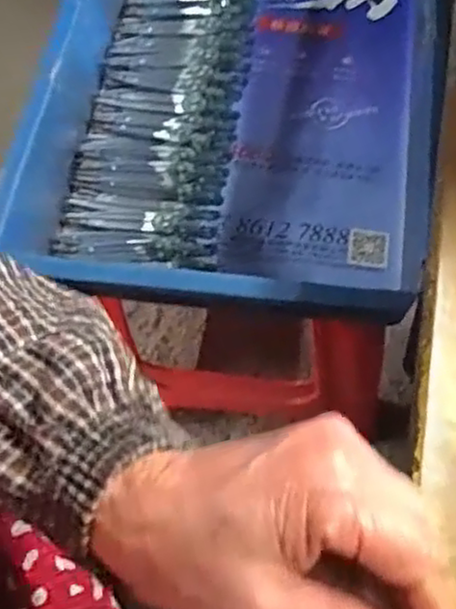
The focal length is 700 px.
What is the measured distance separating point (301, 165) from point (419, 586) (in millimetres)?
377

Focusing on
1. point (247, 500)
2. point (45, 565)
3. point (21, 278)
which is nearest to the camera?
point (247, 500)

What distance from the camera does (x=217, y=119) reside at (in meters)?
0.522

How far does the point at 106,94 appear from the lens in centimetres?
56.3

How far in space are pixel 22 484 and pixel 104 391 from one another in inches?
1.56

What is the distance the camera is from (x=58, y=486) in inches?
9.72

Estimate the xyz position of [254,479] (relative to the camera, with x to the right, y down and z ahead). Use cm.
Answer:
(0.9, 5.2, 22.0)

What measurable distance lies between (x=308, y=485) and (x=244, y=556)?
2.8cm

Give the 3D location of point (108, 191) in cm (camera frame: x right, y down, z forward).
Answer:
(-8.6, -8.4, 52.6)

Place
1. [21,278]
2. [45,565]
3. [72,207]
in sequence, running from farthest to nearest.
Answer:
[72,207] > [45,565] > [21,278]

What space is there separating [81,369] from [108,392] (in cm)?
1.3

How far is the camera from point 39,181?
506 millimetres

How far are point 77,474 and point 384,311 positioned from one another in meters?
0.239

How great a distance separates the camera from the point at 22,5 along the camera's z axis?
1.448 metres

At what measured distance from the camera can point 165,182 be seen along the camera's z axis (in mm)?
509

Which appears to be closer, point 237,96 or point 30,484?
point 30,484

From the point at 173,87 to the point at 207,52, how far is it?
39 millimetres

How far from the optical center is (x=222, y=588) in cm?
21.9

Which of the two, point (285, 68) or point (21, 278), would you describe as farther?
point (285, 68)

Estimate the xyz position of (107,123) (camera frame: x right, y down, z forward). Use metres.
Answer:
(-0.092, -0.142, 0.550)

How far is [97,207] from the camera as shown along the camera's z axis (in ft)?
1.717

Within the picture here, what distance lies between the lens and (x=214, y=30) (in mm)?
546
